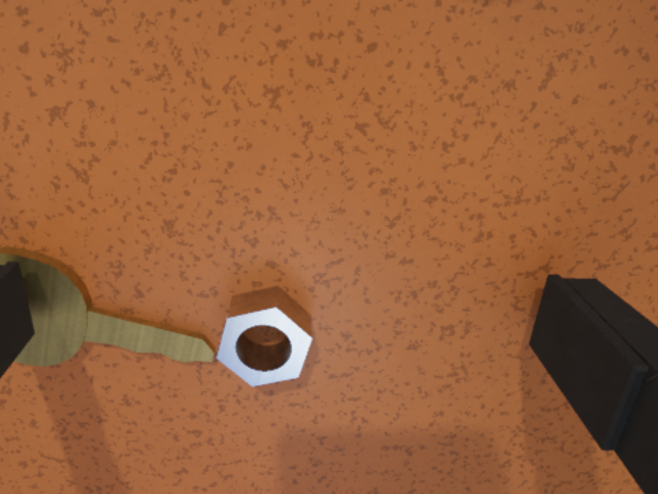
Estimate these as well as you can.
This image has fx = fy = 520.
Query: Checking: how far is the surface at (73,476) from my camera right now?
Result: 119 mm
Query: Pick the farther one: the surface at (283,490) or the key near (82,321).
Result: the surface at (283,490)
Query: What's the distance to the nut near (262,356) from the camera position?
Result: 102 mm
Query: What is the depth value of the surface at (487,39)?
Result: 83 mm
